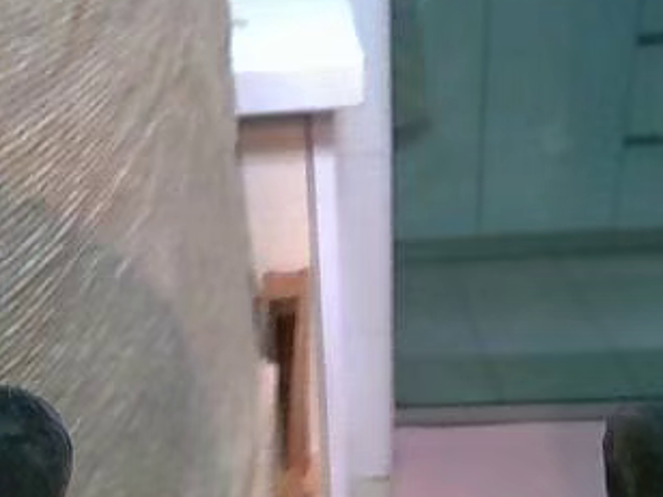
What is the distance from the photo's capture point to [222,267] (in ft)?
1.000

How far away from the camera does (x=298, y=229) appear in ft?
2.371

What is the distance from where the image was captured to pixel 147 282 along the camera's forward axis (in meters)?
0.211

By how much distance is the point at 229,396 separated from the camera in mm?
311

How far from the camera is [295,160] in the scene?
0.702m

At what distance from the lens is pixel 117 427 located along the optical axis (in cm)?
18.4

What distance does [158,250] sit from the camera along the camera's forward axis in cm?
22.1

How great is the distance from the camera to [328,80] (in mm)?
664

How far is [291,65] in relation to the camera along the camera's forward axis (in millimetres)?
662

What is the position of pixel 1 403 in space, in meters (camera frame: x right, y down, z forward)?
(-0.036, 0.017, 0.091)

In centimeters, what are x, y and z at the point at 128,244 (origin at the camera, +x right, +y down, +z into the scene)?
(-4.6, -0.1, 19.5)
